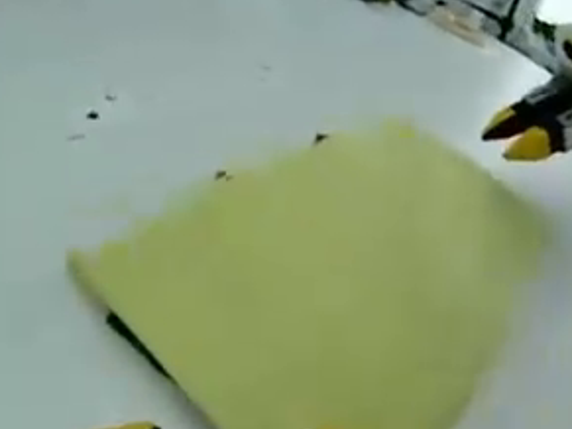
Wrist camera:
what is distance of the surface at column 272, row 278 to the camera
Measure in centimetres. approximately 23.6 centimetres
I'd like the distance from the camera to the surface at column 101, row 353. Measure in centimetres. approximately 17.6 centimetres
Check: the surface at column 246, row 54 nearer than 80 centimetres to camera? yep
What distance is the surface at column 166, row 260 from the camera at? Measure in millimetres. approximately 224 millimetres
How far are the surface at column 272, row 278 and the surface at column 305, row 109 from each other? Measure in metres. approximately 0.236 metres
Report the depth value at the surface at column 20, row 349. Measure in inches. approximately 6.4 inches
